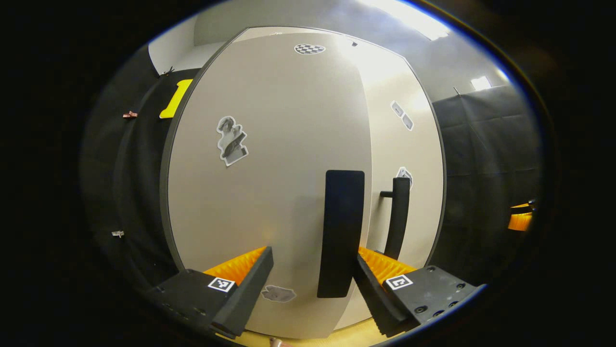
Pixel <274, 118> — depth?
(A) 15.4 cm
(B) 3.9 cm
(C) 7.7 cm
(A)
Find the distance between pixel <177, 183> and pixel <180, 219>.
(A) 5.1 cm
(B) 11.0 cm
(A)
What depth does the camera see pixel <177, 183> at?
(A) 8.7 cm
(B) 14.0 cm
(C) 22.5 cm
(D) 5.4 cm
(B)
